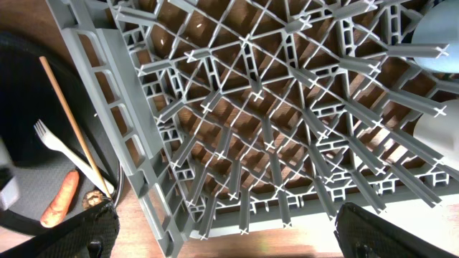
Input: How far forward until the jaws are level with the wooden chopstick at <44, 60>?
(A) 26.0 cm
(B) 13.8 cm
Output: A
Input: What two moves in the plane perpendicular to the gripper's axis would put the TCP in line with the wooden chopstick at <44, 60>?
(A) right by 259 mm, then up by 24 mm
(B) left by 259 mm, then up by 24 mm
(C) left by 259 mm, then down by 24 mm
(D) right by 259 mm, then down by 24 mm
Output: B
